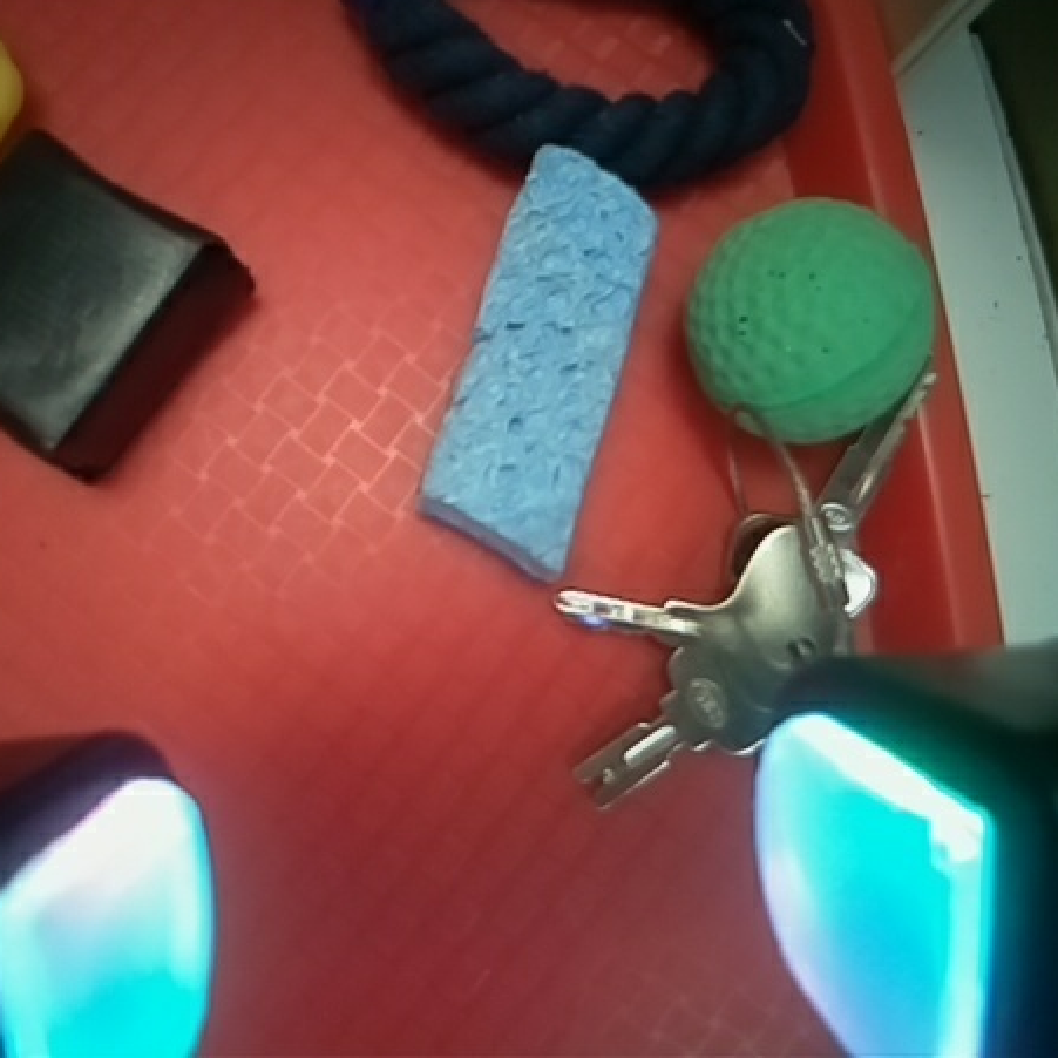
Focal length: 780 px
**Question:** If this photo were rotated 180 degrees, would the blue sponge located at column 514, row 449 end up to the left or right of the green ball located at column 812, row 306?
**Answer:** right

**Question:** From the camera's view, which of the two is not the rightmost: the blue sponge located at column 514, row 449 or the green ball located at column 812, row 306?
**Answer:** the blue sponge

